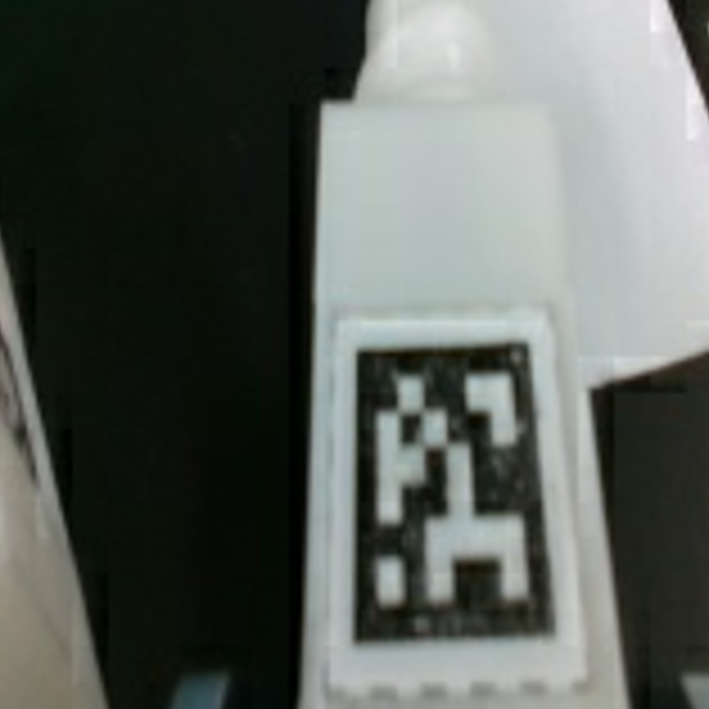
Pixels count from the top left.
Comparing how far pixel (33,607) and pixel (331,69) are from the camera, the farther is pixel (331,69).
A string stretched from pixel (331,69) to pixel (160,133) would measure 3.4 cm.
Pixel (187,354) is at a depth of 12.3 cm.
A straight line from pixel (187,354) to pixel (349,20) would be 5.3 cm long.
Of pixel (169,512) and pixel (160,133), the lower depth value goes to pixel (169,512).
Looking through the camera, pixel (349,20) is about 14.7 cm away.
